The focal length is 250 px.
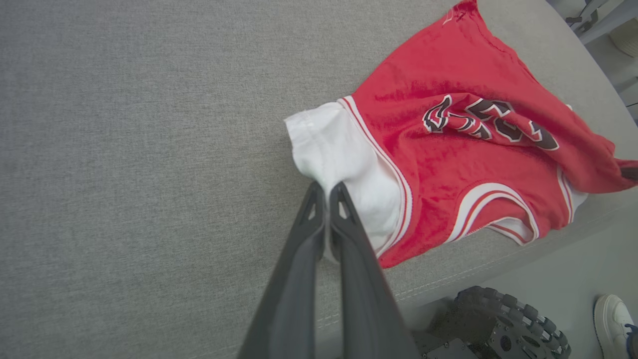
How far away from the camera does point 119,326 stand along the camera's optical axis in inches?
5.55

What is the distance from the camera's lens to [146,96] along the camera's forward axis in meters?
0.178

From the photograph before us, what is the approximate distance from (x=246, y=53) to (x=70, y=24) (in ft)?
0.453

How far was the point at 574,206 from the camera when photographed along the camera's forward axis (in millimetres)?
268

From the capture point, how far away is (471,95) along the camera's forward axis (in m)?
0.244

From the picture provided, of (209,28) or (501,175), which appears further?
(501,175)

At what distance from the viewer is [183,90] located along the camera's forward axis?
0.187m

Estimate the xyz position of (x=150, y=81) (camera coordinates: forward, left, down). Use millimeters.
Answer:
(182, 127, -68)

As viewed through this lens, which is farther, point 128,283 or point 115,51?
point 115,51

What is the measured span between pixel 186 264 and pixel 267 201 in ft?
0.217

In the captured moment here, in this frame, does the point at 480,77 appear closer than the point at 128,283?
No

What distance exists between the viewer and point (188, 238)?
0.525 ft

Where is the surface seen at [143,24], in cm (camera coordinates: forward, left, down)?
(19.7, 14.6, -12.2)

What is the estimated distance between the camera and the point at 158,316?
0.148 m

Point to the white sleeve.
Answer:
(339, 149)

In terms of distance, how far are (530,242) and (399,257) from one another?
0.171 m

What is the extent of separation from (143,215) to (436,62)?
0.299 m

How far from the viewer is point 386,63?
24.3cm
